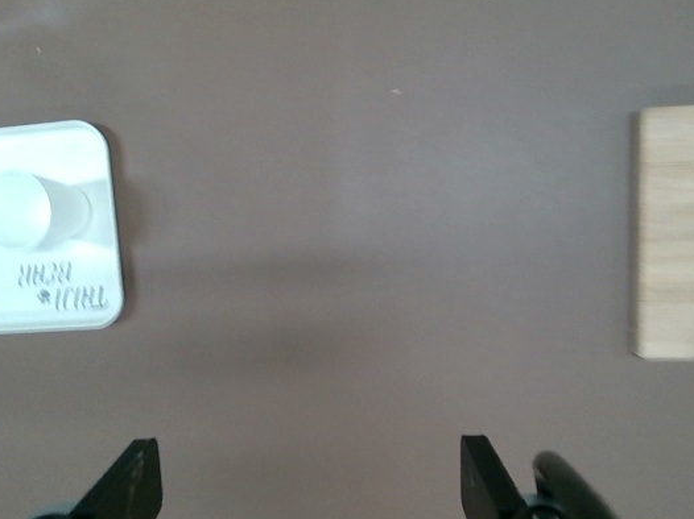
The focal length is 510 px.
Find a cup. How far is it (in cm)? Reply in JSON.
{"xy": [28, 211], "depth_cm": 47.3}
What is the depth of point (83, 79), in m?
0.538
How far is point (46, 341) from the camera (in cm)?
56.7
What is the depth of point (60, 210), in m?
0.493
